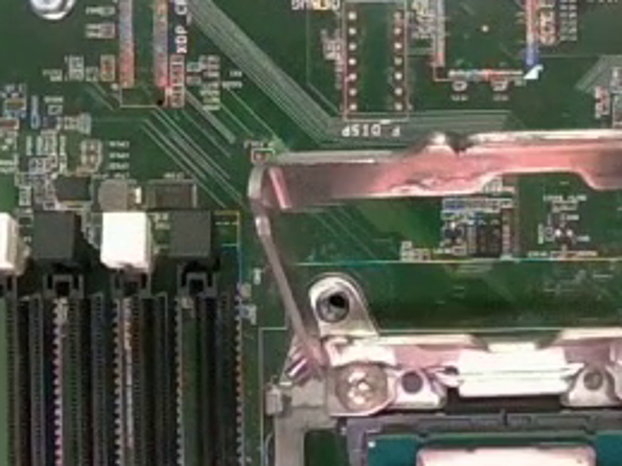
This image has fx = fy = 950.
1. Report the depth value at the load plate at 541,178. I need it in m.
0.156
2. I want to know how far the load plate at 541,178 is from the surface at 367,330. I need it in m.
0.039
3. how about the surface at 505,314, is it farther than 0.077 m from the camera
(yes/no)
Yes
4. What is the distance between the surface at 283,247 and the surface at 505,314, measured point to point (m)?
0.039
5. The surface at 51,452: less than 0.1 m from camera? (yes/no)
No
6. What's the camera depth reading for the surface at 283,247 (m)?
0.162
7. What's the as-the-crow-flies distance from the surface at 553,84 to the surface at 17,450 (m)?
0.108
8. Depth reading at the surface at 309,297 (m)?
0.162
